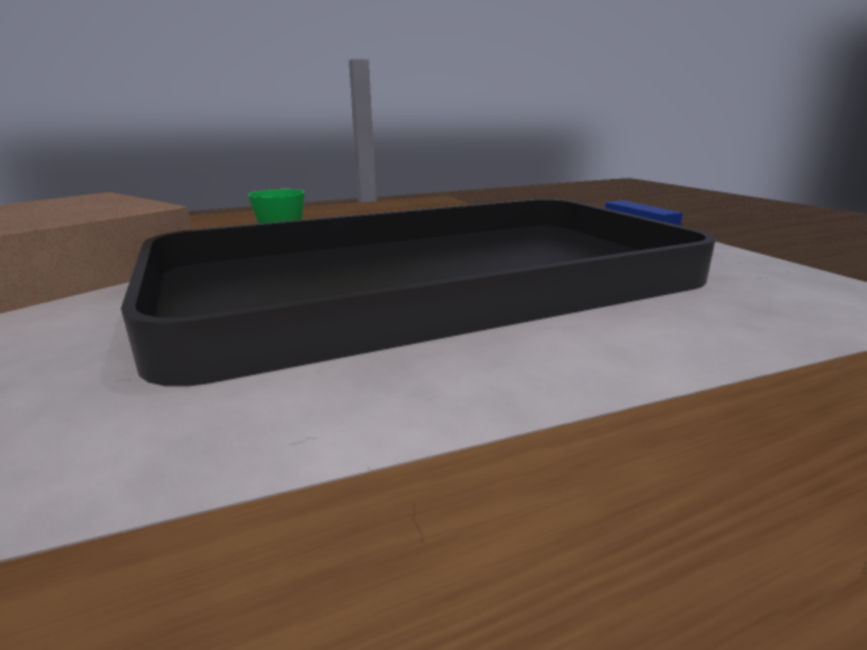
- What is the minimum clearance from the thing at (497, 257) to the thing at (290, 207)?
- 78 mm
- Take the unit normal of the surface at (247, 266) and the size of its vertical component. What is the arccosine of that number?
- 0 deg
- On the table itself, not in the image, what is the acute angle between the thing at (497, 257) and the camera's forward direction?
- 66 deg
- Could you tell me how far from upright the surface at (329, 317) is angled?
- 0 deg
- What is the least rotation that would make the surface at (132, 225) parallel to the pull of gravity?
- 0 deg
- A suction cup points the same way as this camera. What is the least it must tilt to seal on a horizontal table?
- 67 deg
